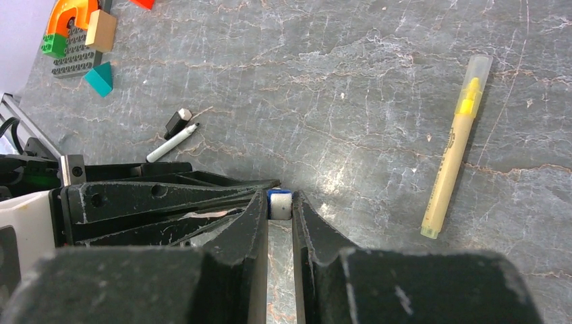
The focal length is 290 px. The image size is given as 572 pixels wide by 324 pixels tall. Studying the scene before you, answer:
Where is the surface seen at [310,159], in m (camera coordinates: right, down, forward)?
(0.021, -0.003, 0.240)

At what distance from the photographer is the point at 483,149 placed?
0.182 meters

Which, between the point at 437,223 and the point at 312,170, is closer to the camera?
the point at 437,223

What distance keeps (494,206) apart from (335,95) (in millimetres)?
133

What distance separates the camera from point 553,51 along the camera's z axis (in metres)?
0.171

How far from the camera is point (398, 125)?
0.687 feet

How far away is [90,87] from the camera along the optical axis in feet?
1.437

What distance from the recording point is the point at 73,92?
464 mm

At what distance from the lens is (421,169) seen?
0.650 feet

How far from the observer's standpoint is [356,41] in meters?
0.234

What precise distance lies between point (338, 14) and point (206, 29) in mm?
156

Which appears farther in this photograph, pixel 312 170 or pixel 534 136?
pixel 312 170

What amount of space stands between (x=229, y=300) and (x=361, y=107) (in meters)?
0.197

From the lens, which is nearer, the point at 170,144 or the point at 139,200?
the point at 139,200

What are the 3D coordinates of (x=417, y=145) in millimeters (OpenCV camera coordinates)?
(92, -12, 201)

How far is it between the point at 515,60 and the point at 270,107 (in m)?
0.180

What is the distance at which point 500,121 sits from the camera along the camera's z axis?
18.0 cm
